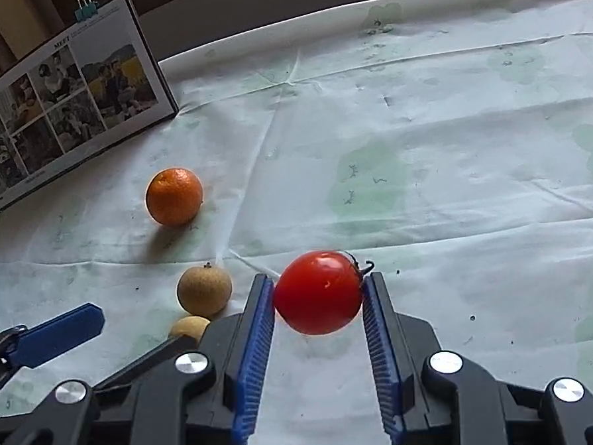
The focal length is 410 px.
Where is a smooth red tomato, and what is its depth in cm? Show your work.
Pixel: (316, 293)
Edges: (317, 251), (317, 334)
Size in pixels = 334 - 251 = 83 px
Real size ≈ 2.5 cm
Depth = focal length × real size / size in pixels = 410 × 2.5 / 83 = 12.3 cm
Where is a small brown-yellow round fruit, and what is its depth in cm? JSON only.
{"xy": [206, 290], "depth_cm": 19.1}
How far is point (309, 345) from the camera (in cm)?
17.2
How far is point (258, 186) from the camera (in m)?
0.267
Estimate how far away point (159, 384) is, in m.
0.068
